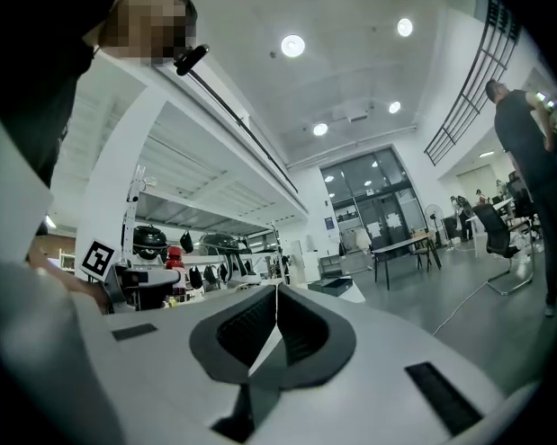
Question: Depth-wise, the surface at (x=214, y=252) or the surface at (x=284, y=191): which comes first?
a. the surface at (x=214, y=252)
b. the surface at (x=284, y=191)
Answer: a.

Question: How far into the scene is the surface at (x=272, y=168), counting from the camera?
a. 11.37 metres
b. 2.44 metres
c. 1.13 metres
d. 5.27 metres
Answer: b.

Question: I want to know how far the surface at (x=327, y=193) is from the camera.
a. 8.32 metres
b. 5.15 metres
c. 3.19 metres
Answer: b.

Question: What's the depth to the surface at (x=281, y=197)?
a. 4.82 metres
b. 7.70 metres
c. 3.02 metres
d. 12.31 metres
Answer: c.

